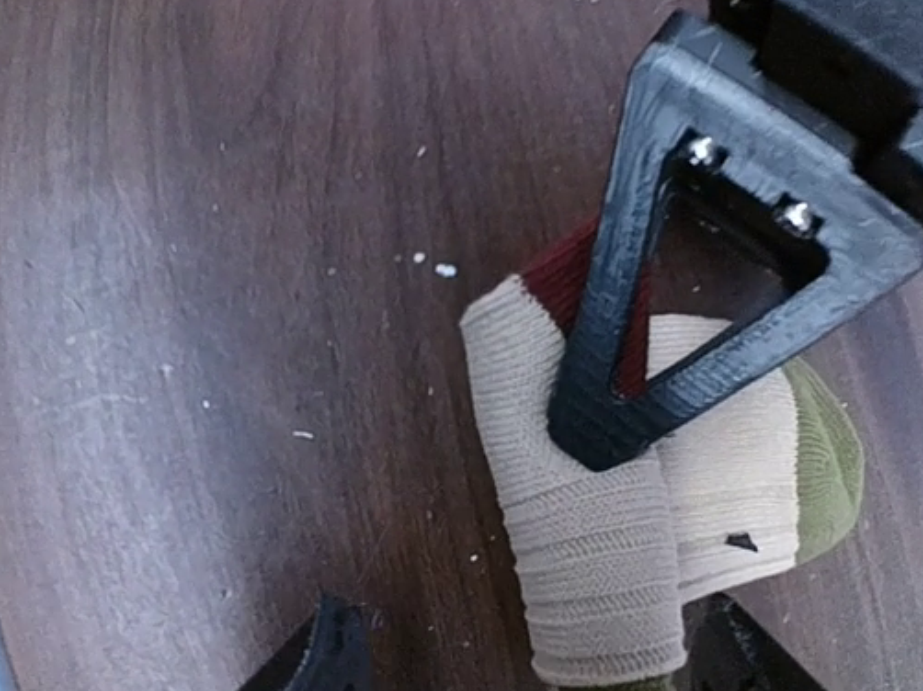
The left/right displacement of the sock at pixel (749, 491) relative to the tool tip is 5.8cm to the right.
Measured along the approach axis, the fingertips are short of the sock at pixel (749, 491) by 5.3cm.
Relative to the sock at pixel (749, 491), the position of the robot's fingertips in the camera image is lower.
